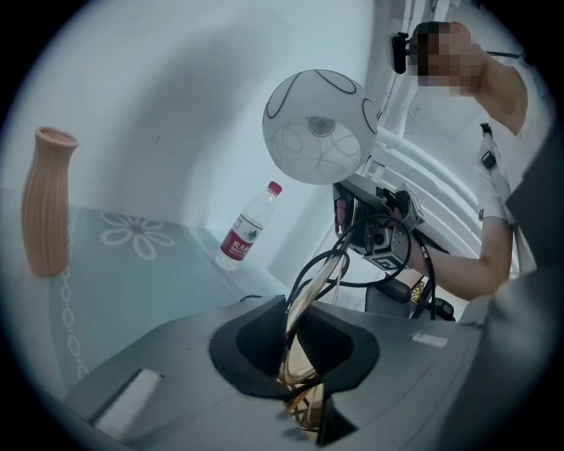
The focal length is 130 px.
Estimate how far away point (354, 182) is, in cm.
18.4
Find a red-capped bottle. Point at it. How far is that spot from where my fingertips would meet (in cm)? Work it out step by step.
Where the fingertips would meet: at (292, 287), depth ≈ 11.0 cm
Red-capped bottle: at (253, 219), depth ≈ 27.4 cm
Ahead = object depth - fingertip depth = 27.4 - 11.0 = 16.4 cm
Right of the fingertips ≈ -7.2 cm
Down from the fingertips ≈ -6.7 cm
Distance = √(ahead² + right² + down²) = √(16.4² + (-7.2)² + (-6.7)²) = 19.1 cm
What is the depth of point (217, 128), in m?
0.255
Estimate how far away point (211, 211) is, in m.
0.388
